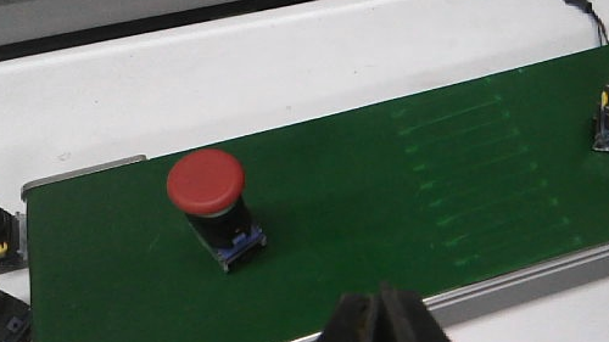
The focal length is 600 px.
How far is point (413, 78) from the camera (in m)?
0.526
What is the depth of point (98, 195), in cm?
38.0
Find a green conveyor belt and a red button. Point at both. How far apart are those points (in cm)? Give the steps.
Green conveyor belt: at (437, 191), depth ≈ 38.7 cm
Red button: at (205, 185), depth ≈ 29.8 cm
Gap across the image ≈ 12.5 cm
Depth gap = 38.7 - 29.8 = 8.9 cm
Total distance = sqrt(gap across the image^2 + depth gap^2) = sqrt(12.5^2 + 8.9^2) = 15.3 cm
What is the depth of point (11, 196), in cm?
45.8
